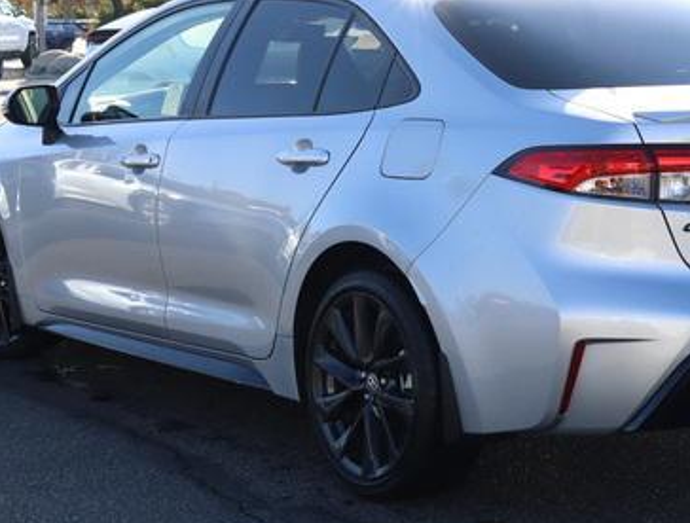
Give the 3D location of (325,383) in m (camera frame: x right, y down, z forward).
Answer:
(-0.06, 0.38, 5.08)

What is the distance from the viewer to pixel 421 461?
4698mm

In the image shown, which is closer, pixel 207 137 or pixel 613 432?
pixel 613 432

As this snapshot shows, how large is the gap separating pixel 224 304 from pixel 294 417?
0.78 meters

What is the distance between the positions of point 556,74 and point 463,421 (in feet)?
3.47

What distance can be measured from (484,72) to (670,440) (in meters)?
1.60

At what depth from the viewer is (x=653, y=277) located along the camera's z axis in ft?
13.9

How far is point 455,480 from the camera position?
4873mm

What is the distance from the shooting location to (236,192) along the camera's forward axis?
5.34 m

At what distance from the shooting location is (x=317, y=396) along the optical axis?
200 inches

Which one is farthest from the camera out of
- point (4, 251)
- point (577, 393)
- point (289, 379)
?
point (4, 251)

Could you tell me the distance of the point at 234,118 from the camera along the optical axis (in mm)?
5532

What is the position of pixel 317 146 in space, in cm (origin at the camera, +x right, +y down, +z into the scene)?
(-9, -36, 507)

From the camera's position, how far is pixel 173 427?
234 inches

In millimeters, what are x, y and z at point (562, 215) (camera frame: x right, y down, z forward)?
(580, -124, 4278)

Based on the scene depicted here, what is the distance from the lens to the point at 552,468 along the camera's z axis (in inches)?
205

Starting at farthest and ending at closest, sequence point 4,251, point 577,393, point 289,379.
point 4,251 > point 289,379 > point 577,393

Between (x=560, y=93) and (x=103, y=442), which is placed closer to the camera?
(x=560, y=93)

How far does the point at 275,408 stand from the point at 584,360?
2.19 m

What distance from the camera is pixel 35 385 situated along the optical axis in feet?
21.9

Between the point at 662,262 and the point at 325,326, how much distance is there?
120cm

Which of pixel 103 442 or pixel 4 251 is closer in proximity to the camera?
pixel 103 442

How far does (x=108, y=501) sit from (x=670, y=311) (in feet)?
6.14
